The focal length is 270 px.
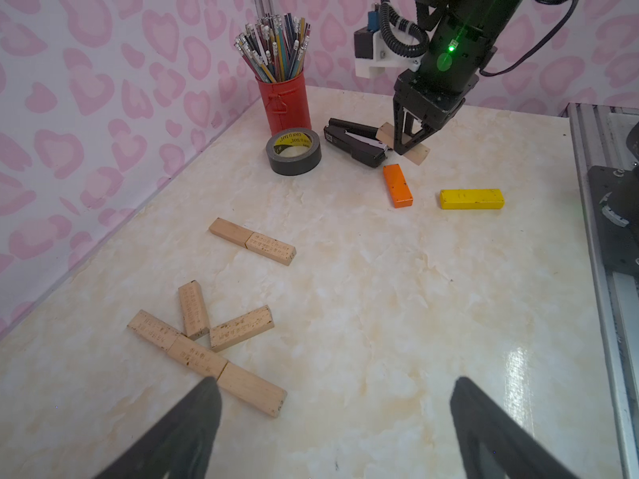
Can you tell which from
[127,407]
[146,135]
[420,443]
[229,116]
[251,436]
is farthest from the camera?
[229,116]

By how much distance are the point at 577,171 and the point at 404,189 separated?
0.301m

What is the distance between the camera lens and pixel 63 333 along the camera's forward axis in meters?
0.384

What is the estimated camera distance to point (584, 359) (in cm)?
27.4

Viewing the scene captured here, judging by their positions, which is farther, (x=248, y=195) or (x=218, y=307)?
(x=248, y=195)

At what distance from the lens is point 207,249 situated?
0.436 m

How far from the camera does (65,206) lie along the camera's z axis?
0.447 metres

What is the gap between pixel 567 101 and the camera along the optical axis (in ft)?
1.716

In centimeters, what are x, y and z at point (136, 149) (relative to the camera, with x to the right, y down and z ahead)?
(-33.4, -15.5, 51.4)

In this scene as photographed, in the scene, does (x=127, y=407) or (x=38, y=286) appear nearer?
(x=127, y=407)

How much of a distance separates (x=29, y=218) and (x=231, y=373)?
37.8 centimetres

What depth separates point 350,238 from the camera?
0.410m

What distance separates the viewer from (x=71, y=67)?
1.346ft

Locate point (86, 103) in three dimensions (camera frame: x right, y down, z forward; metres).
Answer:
(-0.358, -0.197, 0.435)

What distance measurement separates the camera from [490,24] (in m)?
0.213

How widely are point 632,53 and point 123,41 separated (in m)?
0.873

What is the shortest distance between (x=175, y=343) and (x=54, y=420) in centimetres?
14.3
